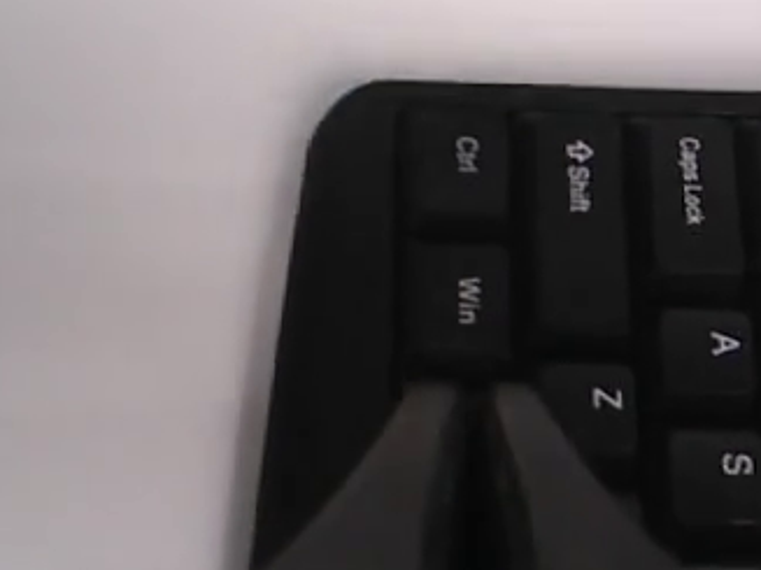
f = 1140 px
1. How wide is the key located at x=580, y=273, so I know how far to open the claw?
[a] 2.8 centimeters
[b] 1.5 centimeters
b
